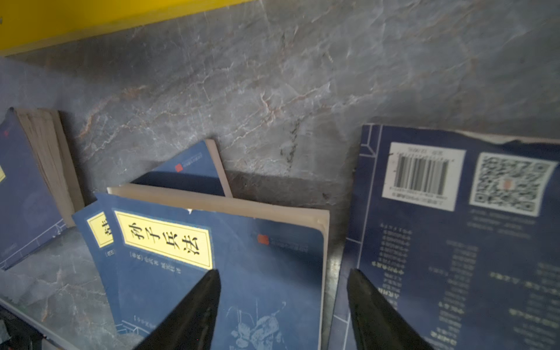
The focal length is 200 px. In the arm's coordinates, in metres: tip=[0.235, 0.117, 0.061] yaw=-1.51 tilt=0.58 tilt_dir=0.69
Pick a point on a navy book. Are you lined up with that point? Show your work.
Navy book: at (453, 238)
Where the gripper would land: (293, 260)
Error right in the image: about 0.081 m
Error up in the image: about 0.017 m
Image right, in the arm's axes = (cos(yaw), sin(yaw)) = (cos(-1.51), sin(-1.51)) = (0.061, -0.998)
Image up, in the arm's axes = (-sin(yaw), cos(yaw)) = (0.998, 0.061)
Move = error right * image right + error up * image up = 0.081 * (0.061, -0.998) + 0.017 * (0.998, 0.061) = (0.022, -0.080) m
Goal = tip + move = (0.235, 0.117) + (0.022, -0.080) = (0.257, 0.037) m
Distance to move = sqrt(0.022^2 + (-0.080)^2) = 0.083 m
Lined up (within 0.02 m)? 0.083 >= 0.02, so no
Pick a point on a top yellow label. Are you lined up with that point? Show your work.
Top yellow label: at (181, 242)
Where the gripper would land: (293, 260)
Error right in the image: about -0.086 m
Error up in the image: about 0.000 m
Image right, in the arm's axes = (cos(yaw), sin(yaw)) = (cos(-1.51), sin(-1.51)) = (0.061, -0.998)
Image up, in the arm's axes = (-sin(yaw), cos(yaw)) = (0.998, 0.061)
Move = error right * image right + error up * image up = -0.086 * (0.061, -0.998) + 0.000 * (0.998, 0.061) = (-0.005, 0.086) m
Goal = tip + move = (0.235, 0.117) + (-0.005, 0.086) = (0.230, 0.203) m
Distance to move = sqrt((-0.005)^2 + 0.086^2) = 0.086 m
Lined up (within 0.02 m)? 0.086 >= 0.02, so no
